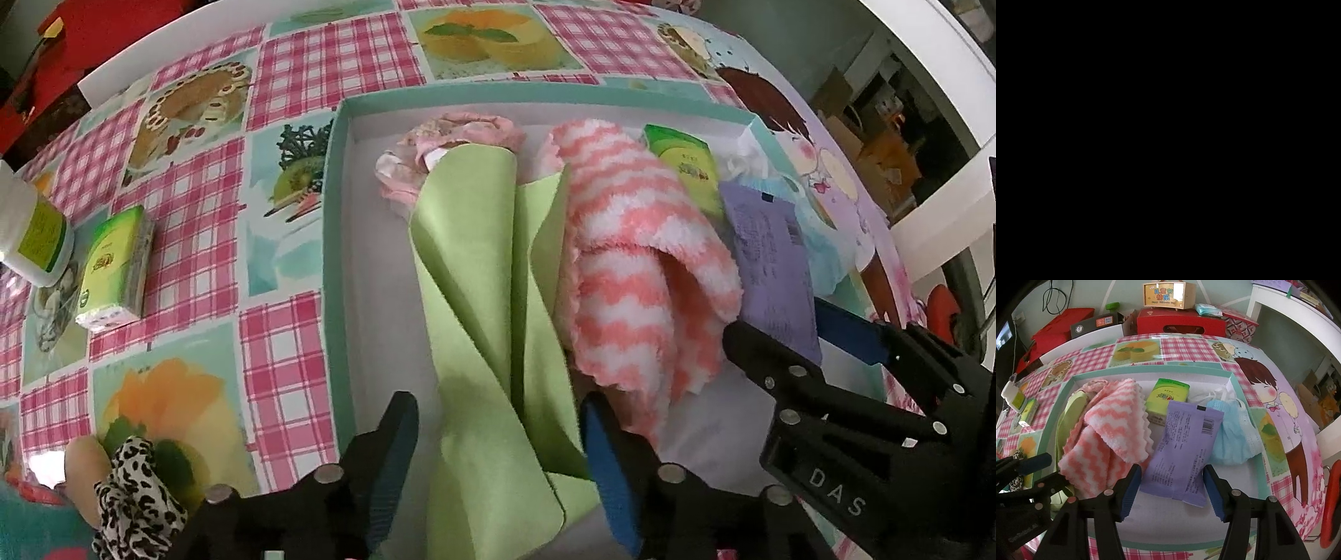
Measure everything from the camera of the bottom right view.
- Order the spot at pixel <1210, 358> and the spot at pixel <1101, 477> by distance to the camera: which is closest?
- The spot at pixel <1101, 477>.
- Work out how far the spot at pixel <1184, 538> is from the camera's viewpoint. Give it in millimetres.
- 108 millimeters.
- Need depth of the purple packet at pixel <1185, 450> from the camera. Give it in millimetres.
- 116 millimeters.
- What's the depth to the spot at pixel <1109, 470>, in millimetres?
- 125 millimeters.
